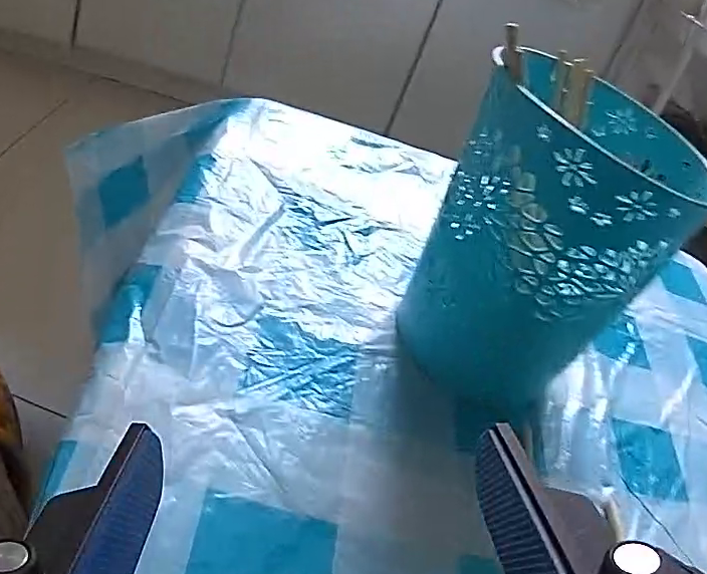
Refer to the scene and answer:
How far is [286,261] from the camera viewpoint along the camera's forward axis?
35.8cm

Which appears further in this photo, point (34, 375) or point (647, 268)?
point (34, 375)

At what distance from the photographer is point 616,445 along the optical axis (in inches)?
13.55

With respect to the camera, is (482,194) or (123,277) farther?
(123,277)

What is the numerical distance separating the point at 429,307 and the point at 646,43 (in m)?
1.019

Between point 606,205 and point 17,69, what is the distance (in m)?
1.413

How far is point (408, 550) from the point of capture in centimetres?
24.8

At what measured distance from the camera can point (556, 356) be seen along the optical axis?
1.001 ft

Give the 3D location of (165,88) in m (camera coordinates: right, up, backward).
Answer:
(-0.425, 0.453, -1.312)

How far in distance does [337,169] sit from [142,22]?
1.008 metres

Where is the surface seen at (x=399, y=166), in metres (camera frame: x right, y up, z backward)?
(0.037, 0.098, -0.494)

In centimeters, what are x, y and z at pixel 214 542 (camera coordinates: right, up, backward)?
(-5.2, -9.8, -21.9)

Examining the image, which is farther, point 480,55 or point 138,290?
point 480,55

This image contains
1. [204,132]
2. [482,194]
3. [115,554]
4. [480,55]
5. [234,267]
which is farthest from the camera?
[480,55]

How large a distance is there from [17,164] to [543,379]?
1.034 meters

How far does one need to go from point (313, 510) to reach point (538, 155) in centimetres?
17.4

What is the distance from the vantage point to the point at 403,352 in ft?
1.116

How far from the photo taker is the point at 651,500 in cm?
31.7

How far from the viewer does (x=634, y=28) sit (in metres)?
1.091

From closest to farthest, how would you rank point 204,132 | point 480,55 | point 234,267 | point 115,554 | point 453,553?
1. point 115,554
2. point 453,553
3. point 234,267
4. point 204,132
5. point 480,55

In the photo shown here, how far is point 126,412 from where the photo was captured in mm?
242

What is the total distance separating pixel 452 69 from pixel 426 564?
113.5 cm

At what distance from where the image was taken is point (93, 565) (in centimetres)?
8.0
